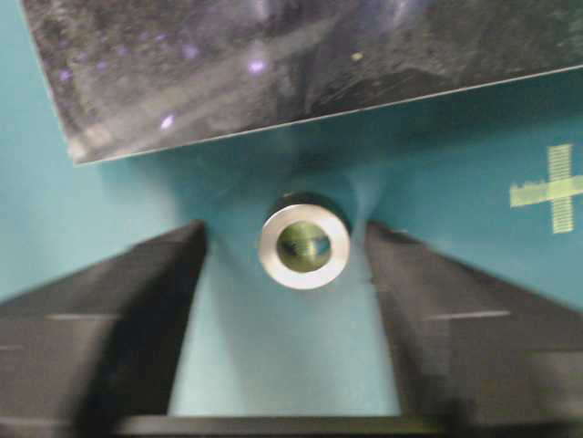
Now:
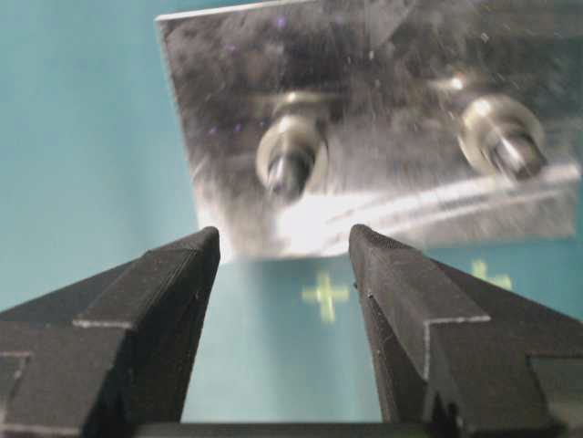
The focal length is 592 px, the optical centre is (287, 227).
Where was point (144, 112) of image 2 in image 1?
out of view
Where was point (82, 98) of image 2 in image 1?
out of view
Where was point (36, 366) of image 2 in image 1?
on the gripper
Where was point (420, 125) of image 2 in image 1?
out of view
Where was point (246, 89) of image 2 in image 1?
out of view
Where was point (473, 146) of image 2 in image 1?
out of view
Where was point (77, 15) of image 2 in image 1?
out of view
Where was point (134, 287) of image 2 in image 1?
on the gripper
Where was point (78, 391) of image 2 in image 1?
on the gripper
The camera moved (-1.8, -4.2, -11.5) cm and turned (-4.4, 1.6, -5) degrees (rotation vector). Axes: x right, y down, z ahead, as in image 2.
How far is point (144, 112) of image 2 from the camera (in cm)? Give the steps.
Match in image 1: out of view, so can't triangulate
Estimated depth ~ 25.0 cm
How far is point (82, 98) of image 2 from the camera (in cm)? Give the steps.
Match in image 1: out of view, so can't triangulate
Estimated depth ~ 24.9 cm
